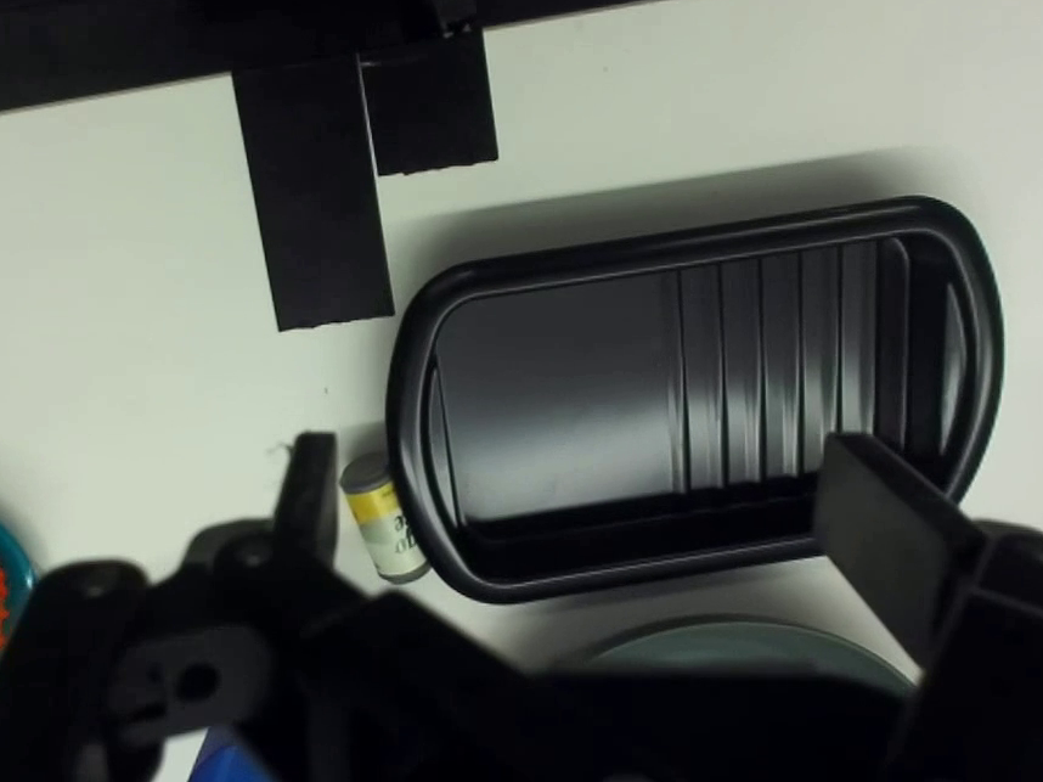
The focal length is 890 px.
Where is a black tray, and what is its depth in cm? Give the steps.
Position in the image: (627, 378)
Opposite edges: (391, 446), (1002, 357)
Size in the image = sqrt((1002 - 391)^2 + (446 - 357)^2) = 617 px
Actual size ≈ 25.4 cm
Depth = focal length * actual size / size in the image = 890 * 25.4 / 617 = 36.6 cm
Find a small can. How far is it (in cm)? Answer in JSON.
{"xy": [401, 563], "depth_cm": 38.3}
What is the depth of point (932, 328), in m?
0.377
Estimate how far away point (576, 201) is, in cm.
37.1
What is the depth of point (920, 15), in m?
0.358
